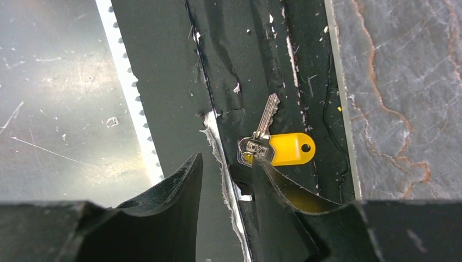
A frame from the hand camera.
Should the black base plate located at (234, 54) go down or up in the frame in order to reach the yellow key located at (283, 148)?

Down

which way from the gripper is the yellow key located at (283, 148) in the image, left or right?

Right

